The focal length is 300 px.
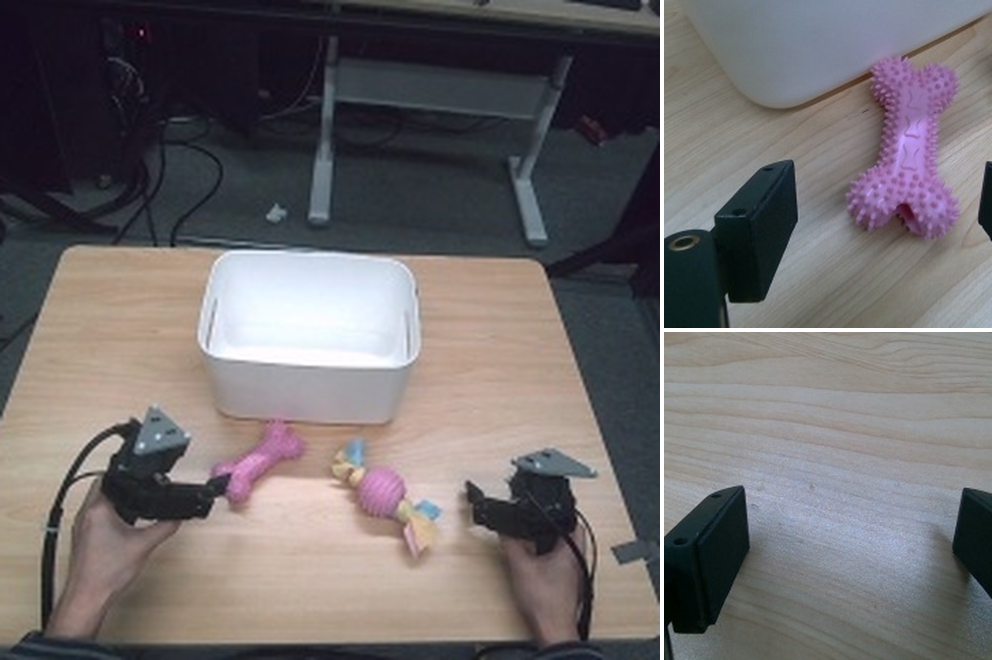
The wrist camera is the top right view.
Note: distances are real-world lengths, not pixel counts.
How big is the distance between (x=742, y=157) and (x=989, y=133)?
165mm

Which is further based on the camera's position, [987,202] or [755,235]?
[987,202]

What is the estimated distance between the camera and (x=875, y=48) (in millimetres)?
192

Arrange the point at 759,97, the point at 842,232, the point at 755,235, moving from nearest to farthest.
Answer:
the point at 755,235 → the point at 842,232 → the point at 759,97

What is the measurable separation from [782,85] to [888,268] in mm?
120

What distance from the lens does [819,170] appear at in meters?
0.18

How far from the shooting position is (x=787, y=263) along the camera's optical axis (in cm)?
15.9

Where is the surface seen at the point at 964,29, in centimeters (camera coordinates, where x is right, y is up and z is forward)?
(11.8, 11.7, 24.4)

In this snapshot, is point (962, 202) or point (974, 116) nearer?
point (962, 202)

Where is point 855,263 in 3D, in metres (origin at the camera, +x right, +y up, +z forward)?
(0.015, -0.053, 0.157)

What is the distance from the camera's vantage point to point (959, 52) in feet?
0.76

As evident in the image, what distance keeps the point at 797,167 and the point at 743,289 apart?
0.378 feet

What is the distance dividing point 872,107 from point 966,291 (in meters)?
0.13

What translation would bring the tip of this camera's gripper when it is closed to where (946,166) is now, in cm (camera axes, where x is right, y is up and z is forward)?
(5.3, 0.5, 7.1)

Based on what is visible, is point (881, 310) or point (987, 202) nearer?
point (987, 202)

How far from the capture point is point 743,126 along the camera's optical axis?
0.664ft

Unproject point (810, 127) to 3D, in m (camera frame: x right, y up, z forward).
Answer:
(-0.011, 0.024, 0.200)

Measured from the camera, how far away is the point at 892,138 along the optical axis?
0.16 m

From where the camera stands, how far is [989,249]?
15.5cm

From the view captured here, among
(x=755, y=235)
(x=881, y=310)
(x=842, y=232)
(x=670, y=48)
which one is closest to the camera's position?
(x=755, y=235)

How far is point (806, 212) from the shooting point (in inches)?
6.77

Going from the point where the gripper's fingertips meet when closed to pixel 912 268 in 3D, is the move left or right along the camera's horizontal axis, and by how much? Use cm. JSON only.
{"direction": "right", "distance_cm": 2.2}

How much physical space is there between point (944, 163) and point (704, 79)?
179 mm

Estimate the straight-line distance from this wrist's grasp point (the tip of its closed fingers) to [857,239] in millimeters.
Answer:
63

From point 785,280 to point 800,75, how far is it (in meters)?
0.11

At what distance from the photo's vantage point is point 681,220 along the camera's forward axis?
0.17 m

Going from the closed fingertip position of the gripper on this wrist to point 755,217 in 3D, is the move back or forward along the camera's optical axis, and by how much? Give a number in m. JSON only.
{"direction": "back", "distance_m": 0.039}
